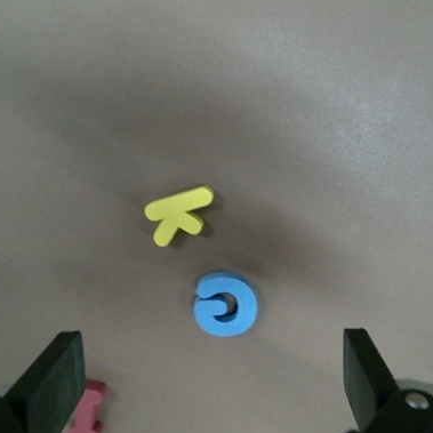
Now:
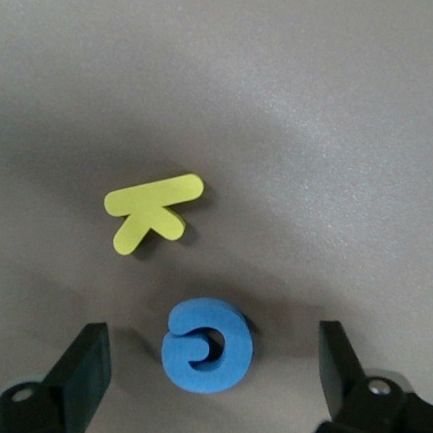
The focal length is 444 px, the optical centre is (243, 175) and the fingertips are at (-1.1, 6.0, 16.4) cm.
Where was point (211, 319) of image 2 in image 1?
[226, 287]
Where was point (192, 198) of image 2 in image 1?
[205, 204]
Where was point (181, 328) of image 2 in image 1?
[205, 293]
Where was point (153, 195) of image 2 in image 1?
[177, 204]
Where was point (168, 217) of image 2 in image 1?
[190, 219]
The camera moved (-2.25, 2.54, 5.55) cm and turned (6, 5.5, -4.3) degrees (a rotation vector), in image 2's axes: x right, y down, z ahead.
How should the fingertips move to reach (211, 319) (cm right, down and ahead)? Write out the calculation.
Same point in image 1: (226, 287)
Lens distortion: small
With the camera's turn undone = (226, 287) rotated by (-6, -5.5, 4.3) degrees = (171, 336)
Shift in x = 171 - 211 = -40 px
Pixels from centre = 171 - 243 = -72 px
Depth = (focal length × move right - pixels from centre × move ahead) / shift = (444 × (-2.25) - (-72) × 5.55) / (-40) = (-999 - (-399.6)) / (-40) = -599.4 / (-40) = 15.0 cm
Right of the camera = (x - centre x) × depth / focal length = (211 - 243) × 15.0 / 444 = -1.1 cm
Down from the camera = (y - centre y) × depth / focal length = (319 - 175) × 15.0 / 444 = 4.9 cm
Offset = (right, down, depth) - fingertips = (-1.1, 4.9, 15.0) - (-1.1, 6.0, 16.4) = (0.0, -1.1, -1.4) cm
Would closing now pinch that exact spot? maybe
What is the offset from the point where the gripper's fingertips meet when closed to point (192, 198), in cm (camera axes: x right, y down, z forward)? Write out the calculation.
Same point in image 1: (205, 204)
Lens distortion: small
With the camera's turn undone = (205, 204) rotated by (-6, -5.5, 4.3) degrees = (157, 247)
Shift in y = 247 - 198 = 49 px
Pixels from centre = 247 - 175 = 72 px
Depth = (focal length × move down - pixels from centre × move ahead) / shift = (444 × 2.54 - 72 × 5.55) / 49 = (1127.76 - 399.6) / 49 = 728.16 / 49 = 14.9 cm
Right of the camera = (x - centre x) × depth / focal length = (192 - 243) × 14.9 / 444 = -1.7 cm
Down from the camera = (y - centre y) × depth / focal length = (198 - 175) × 14.9 / 444 = 0.8 cm
Offset = (right, down, depth) - fingertips = (-1.7, 0.8, 14.9) - (-1.1, 6.0, 16.4) = (-0.6, -5.2, -1.5) cm
Would closing now pinch that exact spot? no
